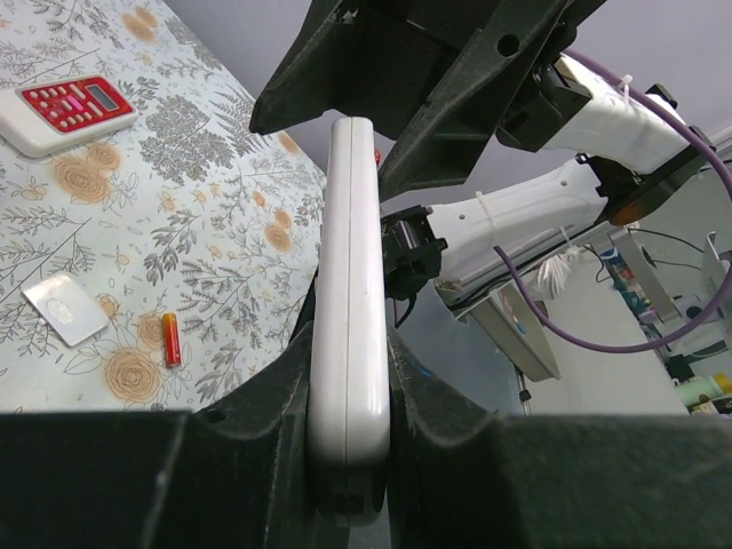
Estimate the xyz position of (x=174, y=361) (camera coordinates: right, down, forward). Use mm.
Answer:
(-138, 63, 338)

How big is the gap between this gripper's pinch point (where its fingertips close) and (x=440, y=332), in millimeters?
647

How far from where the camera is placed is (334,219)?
12.5 centimetres

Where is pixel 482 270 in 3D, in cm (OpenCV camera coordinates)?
(23.4, -1.5, 84.1)

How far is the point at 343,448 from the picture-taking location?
83 millimetres

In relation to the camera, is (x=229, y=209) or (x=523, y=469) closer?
(x=523, y=469)

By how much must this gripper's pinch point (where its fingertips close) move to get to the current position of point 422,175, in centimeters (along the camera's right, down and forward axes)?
(3.0, -6.3, 4.6)

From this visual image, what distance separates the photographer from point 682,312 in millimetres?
770

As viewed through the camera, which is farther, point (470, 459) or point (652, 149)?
point (652, 149)

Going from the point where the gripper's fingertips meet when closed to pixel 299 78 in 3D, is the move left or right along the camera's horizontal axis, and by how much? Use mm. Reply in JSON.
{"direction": "left", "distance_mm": 22}

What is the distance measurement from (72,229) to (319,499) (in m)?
0.332

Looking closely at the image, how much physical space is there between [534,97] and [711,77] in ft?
1.769

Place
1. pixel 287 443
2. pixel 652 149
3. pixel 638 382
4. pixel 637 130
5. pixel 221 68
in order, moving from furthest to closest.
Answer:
pixel 638 382
pixel 221 68
pixel 652 149
pixel 637 130
pixel 287 443

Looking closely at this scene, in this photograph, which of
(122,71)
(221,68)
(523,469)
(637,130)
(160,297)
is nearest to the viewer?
(523,469)

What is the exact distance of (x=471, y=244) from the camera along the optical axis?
0.498 meters

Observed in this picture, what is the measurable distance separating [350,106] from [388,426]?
18.7cm

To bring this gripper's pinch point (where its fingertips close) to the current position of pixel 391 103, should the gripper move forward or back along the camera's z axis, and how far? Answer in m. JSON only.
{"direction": "forward", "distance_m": 0.075}

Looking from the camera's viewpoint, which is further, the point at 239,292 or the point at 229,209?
the point at 229,209

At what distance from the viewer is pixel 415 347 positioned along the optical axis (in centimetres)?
67.7

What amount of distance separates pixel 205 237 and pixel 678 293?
808mm

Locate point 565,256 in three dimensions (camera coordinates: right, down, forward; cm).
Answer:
(70.7, -7.4, 151.3)

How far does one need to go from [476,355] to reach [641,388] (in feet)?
6.360

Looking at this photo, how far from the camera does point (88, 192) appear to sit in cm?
36.5

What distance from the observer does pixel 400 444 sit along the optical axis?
0.288ft

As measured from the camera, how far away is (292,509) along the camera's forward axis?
0.078 m

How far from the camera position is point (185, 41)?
0.607 meters

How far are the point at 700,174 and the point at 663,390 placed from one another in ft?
6.647
